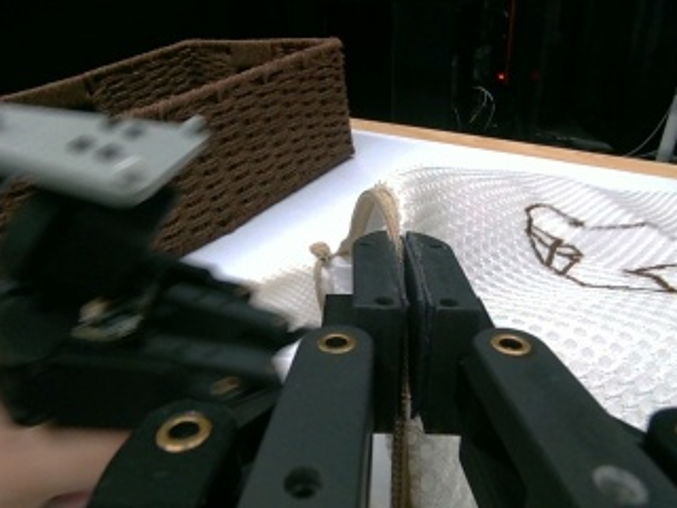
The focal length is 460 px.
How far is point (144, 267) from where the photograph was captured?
0.180 m

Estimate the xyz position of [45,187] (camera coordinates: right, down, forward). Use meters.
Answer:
(-0.080, -0.018, 0.128)

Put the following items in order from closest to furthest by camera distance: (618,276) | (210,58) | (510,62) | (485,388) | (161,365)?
(485,388) < (161,365) < (618,276) < (210,58) < (510,62)

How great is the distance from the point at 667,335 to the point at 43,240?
0.925 feet

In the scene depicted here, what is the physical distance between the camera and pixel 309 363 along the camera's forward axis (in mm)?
66

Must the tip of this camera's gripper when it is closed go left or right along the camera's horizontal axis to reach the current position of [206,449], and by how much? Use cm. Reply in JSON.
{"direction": "left", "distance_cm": 2.8}

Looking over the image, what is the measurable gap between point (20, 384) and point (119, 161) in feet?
0.234

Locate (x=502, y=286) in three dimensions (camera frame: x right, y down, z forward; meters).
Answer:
(0.099, 0.020, 0.274)

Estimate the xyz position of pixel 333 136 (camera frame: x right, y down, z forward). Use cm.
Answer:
(-0.5, -12.3, 48.2)

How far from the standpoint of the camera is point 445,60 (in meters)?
1.586

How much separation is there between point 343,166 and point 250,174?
0.125 meters

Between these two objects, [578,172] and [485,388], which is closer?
[485,388]

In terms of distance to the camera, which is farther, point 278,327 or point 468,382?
point 278,327

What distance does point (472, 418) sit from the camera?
0.071 m

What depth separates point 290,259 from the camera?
36.5cm

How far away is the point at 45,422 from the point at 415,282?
0.132 metres

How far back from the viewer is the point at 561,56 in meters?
1.659

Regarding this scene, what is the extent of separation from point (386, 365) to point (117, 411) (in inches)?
4.34

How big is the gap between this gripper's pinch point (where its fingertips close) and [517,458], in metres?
0.061

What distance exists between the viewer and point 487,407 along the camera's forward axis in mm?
63

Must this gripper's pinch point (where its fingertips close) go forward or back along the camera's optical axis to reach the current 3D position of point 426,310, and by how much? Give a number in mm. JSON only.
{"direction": "back", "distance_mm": 33}

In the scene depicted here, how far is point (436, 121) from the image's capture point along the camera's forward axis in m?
1.697

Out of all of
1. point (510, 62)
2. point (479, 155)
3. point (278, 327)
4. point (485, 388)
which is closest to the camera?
point (485, 388)

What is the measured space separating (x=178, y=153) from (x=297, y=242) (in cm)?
23.6

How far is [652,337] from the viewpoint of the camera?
0.774ft

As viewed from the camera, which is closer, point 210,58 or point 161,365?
point 161,365

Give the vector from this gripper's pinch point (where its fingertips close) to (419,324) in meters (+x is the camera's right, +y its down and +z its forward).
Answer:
(0.001, 0.006, -0.032)
